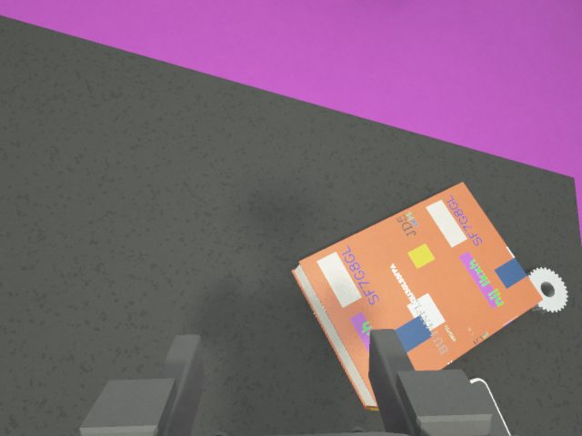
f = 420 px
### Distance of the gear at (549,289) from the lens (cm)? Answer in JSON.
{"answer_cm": 44.6}

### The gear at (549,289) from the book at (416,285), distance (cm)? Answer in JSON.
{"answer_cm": 16.6}

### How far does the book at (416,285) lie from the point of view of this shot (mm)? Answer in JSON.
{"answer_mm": 391}

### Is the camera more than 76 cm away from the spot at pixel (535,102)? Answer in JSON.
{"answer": true}

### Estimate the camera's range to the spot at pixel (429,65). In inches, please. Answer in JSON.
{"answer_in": 60.9}

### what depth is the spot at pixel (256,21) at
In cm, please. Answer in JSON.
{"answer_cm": 145.8}

